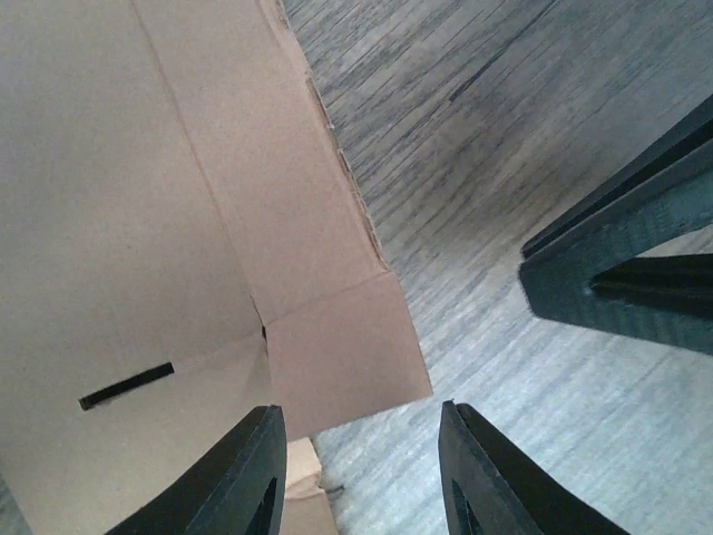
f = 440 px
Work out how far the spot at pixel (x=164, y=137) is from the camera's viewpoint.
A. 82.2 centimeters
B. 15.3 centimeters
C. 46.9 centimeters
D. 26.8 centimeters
B.
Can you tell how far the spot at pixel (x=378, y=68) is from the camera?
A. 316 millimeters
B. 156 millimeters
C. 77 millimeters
B.
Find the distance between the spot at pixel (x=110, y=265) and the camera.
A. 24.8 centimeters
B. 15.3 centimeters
B.
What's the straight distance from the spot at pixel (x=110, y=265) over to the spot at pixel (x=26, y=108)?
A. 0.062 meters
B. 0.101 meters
A.
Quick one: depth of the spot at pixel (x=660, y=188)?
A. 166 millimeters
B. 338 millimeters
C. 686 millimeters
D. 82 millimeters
D.
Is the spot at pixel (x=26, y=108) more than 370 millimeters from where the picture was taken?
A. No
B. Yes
A.
